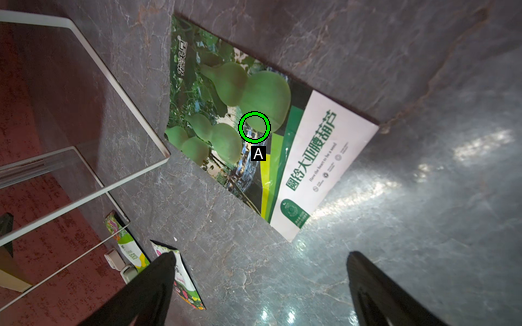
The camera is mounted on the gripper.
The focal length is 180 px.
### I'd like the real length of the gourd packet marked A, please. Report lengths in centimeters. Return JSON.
{"result_cm": 17.6}

